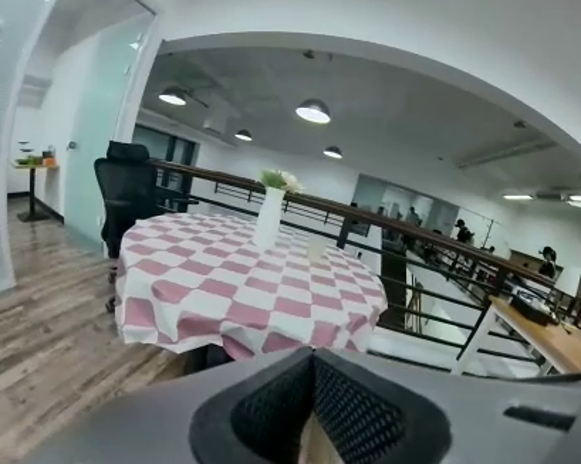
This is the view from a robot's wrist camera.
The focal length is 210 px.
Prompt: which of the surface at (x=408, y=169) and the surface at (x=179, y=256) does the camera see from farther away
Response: the surface at (x=408, y=169)

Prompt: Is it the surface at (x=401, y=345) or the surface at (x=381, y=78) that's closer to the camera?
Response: the surface at (x=401, y=345)

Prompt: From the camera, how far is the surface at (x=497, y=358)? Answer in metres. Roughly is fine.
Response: 1.3 metres

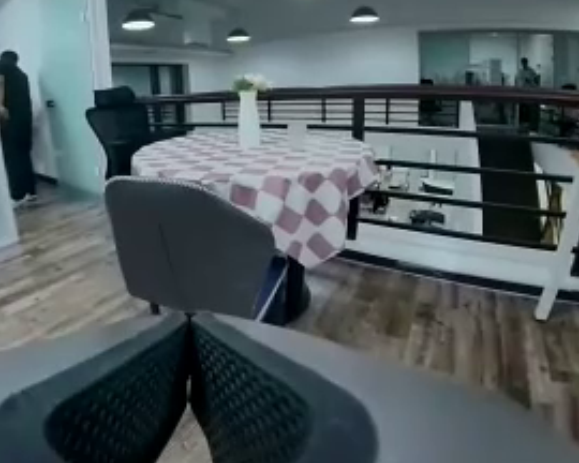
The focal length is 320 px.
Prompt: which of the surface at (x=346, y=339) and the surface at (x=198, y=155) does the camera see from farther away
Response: the surface at (x=346, y=339)

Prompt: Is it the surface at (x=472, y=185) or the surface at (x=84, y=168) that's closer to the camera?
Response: the surface at (x=84, y=168)

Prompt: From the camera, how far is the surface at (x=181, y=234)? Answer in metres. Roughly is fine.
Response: 0.7 metres

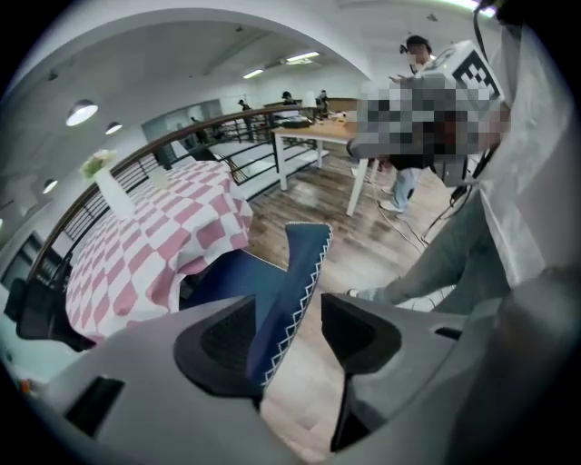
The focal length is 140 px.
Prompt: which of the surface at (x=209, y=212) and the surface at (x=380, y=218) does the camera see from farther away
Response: the surface at (x=380, y=218)

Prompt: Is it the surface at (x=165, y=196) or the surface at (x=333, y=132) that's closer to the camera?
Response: the surface at (x=165, y=196)

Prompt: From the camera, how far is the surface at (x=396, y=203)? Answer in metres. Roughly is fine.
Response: 1.3 metres

